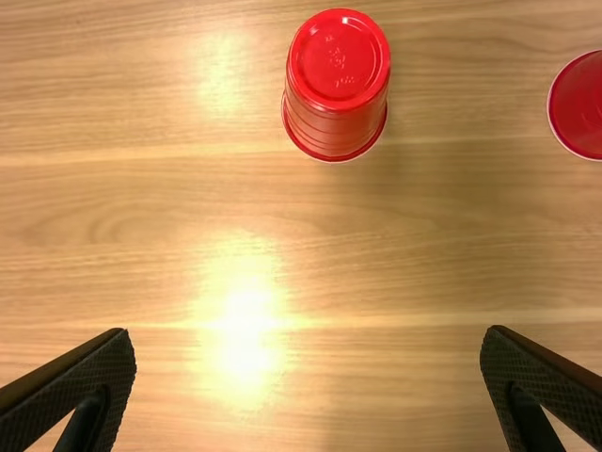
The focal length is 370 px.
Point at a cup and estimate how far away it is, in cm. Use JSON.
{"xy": [340, 54], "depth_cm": 21.9}
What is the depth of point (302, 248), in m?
0.337
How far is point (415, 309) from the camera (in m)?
0.335
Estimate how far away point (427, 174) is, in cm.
32.9
